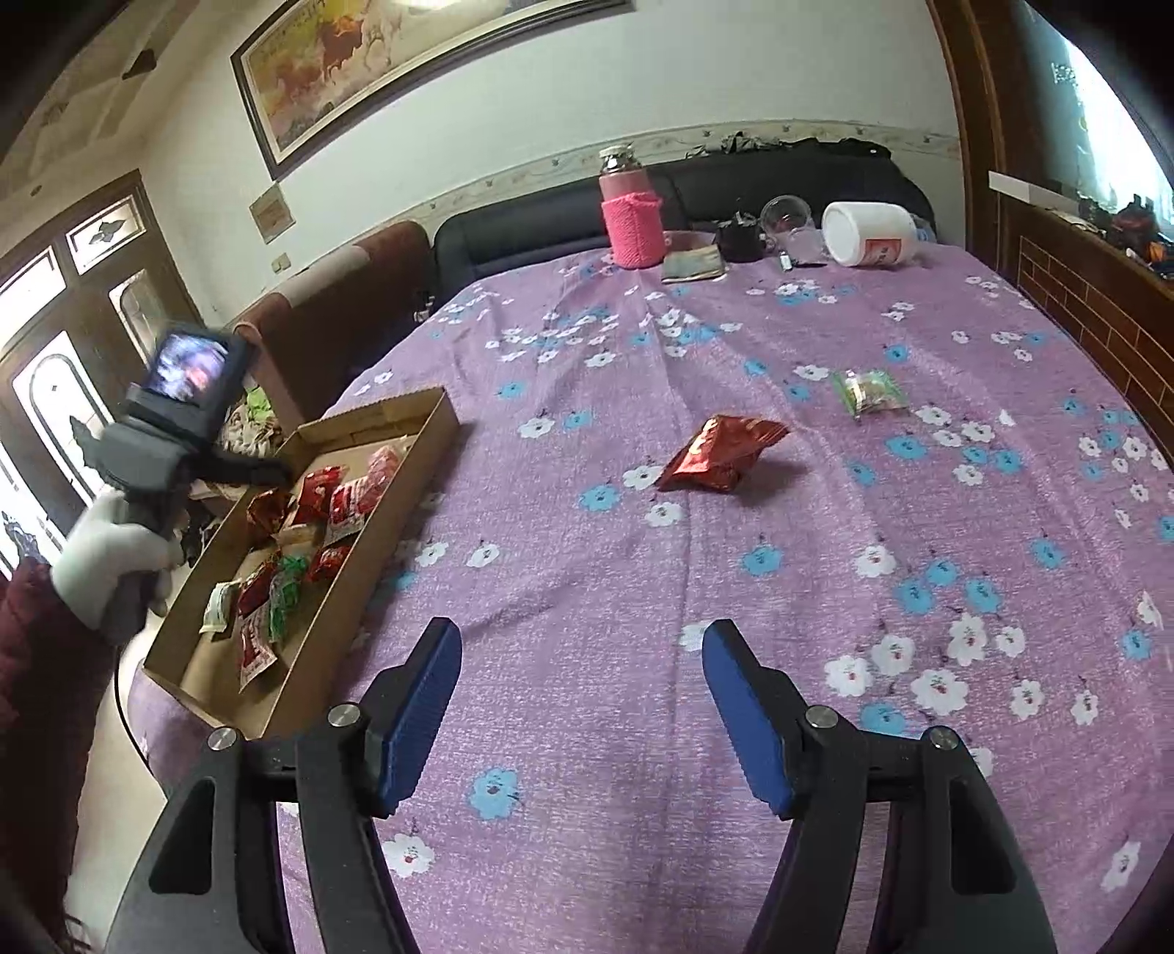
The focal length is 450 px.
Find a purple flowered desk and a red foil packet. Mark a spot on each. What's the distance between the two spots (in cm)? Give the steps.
Purple flowered desk: pixel (844, 588), depth ≈ 17.9 cm
Red foil packet: pixel (723, 453), depth ≈ 22.9 cm
Offset in the image plane ≈ 7.9 cm
Depth offset = 22.9 - 17.9 = 5.0 cm
Total distance = √(offset in the image plane² + depth offset²) = √(7.9² + 5.0²) = 9.3 cm
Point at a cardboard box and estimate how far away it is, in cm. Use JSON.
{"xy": [412, 470], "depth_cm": 30.1}
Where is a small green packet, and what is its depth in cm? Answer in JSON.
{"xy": [870, 391], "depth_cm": 24.6}
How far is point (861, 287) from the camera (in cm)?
38.5
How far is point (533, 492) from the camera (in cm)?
28.8
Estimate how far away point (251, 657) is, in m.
0.219
